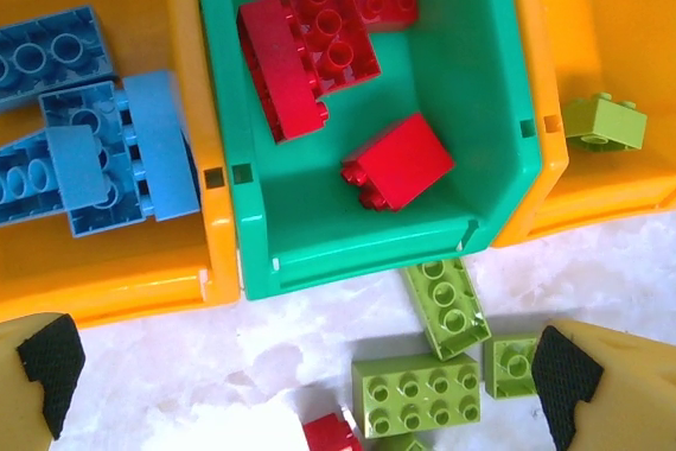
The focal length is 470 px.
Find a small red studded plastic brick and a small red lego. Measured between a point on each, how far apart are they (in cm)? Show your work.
Small red studded plastic brick: pixel (281, 80), depth ≈ 20.9 cm
Small red lego: pixel (329, 433), depth ≈ 23.2 cm
Gap in the image plane ≈ 17.4 cm
Depth gap = 23.2 − 20.9 = 2.3 cm
Total distance = √(gap in the image plane² + depth gap²) = √(17.4² + 2.3²) = 17.6 cm
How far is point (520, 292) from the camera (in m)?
0.268
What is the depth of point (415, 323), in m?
0.257
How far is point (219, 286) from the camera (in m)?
0.194
